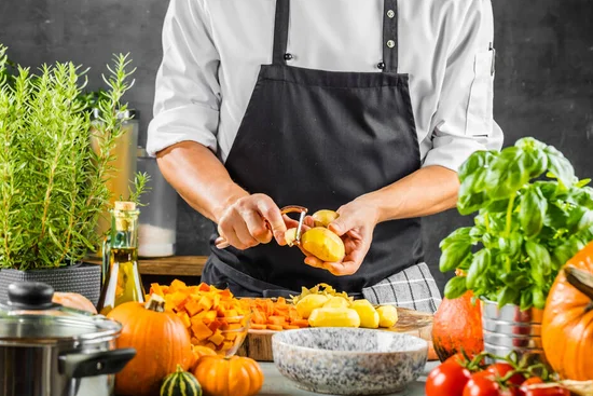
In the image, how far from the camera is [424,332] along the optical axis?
170 centimetres

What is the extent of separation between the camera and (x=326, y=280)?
7.40ft

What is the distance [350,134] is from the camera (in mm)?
2303

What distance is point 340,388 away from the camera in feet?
4.17

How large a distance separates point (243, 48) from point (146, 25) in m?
1.70

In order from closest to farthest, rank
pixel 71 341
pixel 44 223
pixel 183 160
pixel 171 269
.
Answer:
pixel 71 341 → pixel 44 223 → pixel 183 160 → pixel 171 269

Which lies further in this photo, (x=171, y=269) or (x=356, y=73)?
(x=171, y=269)

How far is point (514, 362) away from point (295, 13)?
145cm

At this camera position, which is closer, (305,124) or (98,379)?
(98,379)

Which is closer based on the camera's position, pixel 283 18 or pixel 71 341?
pixel 71 341

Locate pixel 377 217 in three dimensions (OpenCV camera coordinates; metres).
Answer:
(0.19, 0.05, 2.06)

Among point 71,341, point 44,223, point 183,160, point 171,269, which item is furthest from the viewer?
point 171,269

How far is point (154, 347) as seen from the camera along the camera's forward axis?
122cm

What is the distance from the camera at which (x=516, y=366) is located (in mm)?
1094

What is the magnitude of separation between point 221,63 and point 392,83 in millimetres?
469

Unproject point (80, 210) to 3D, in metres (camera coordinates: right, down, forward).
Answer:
(-0.42, 0.03, 1.68)

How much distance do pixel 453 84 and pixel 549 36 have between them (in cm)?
155

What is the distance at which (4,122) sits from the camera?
163 cm

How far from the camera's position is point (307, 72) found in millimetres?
2315

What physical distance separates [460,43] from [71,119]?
1.16 meters

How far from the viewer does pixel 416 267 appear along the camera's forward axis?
237 cm

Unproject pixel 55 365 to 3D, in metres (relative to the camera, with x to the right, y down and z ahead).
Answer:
(-0.29, 0.20, 1.03)

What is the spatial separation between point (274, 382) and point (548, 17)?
2787mm
